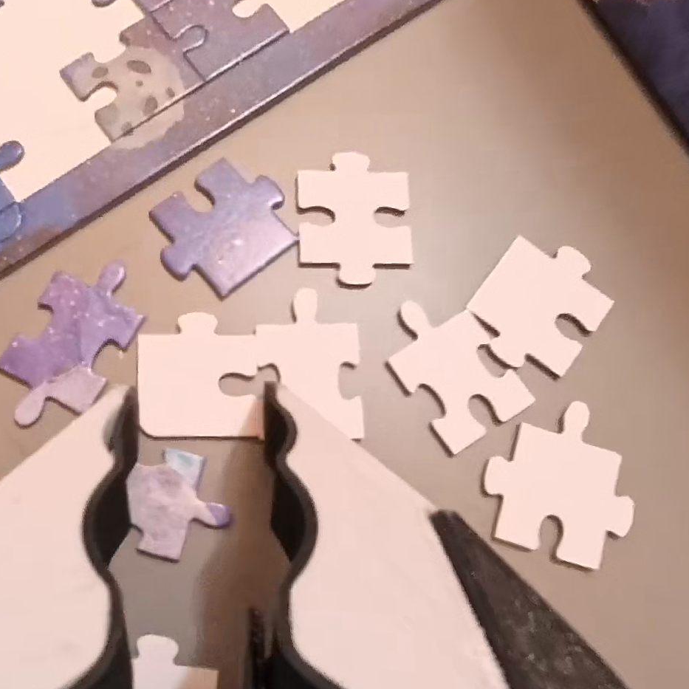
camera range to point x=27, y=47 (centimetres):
17.2
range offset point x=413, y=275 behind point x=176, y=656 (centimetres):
5.0
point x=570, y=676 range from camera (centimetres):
7.1
